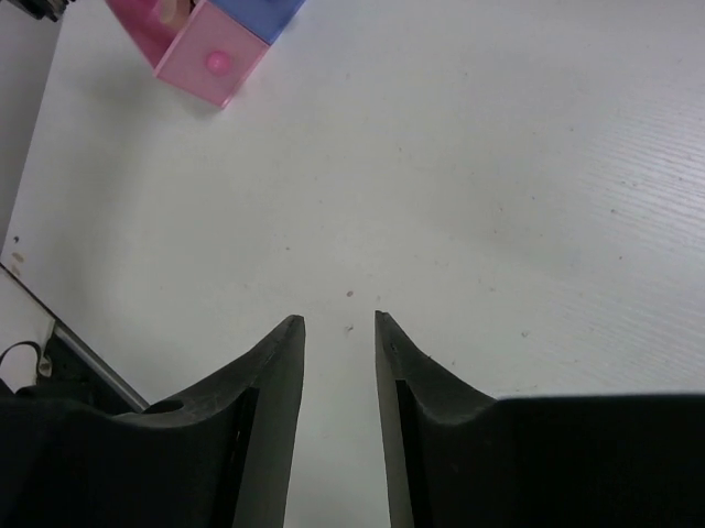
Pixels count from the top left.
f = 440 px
Measured from the camera, pixel <673, 184> is 241 millimetres away.
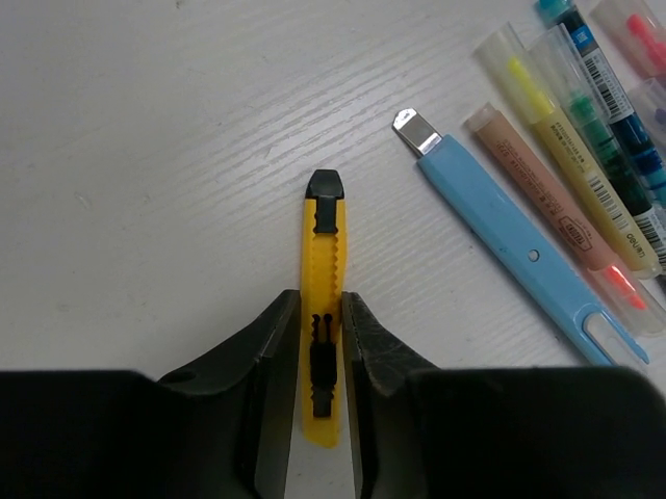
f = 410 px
Measured from the camera, pixel <635, 115> is 163 millimetres away.
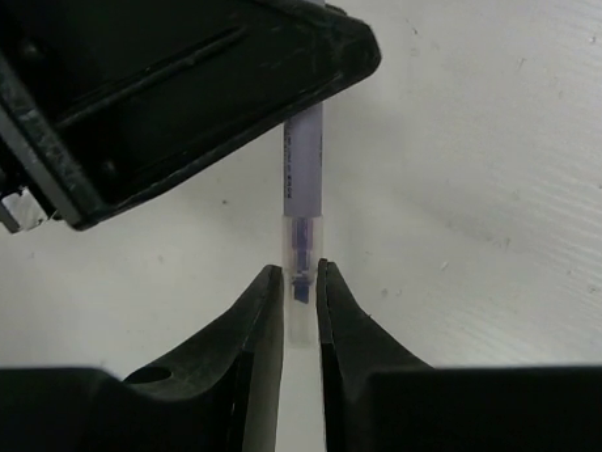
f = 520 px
Measured from the camera, pixel <423, 66> is 209 millimetres away.
